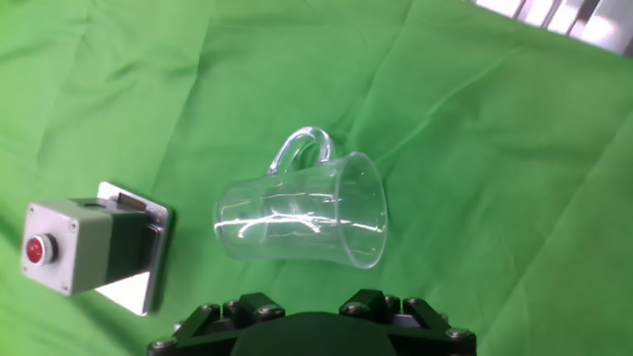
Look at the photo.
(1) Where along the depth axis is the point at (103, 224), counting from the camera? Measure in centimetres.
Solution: Approximately 43.6 centimetres
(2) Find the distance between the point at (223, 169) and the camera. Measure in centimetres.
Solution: Approximately 45.9 centimetres
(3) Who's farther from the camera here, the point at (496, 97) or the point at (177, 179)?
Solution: The point at (177, 179)
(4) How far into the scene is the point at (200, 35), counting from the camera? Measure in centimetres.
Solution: Approximately 46.2 centimetres
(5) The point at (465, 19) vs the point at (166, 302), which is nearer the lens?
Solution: The point at (465, 19)
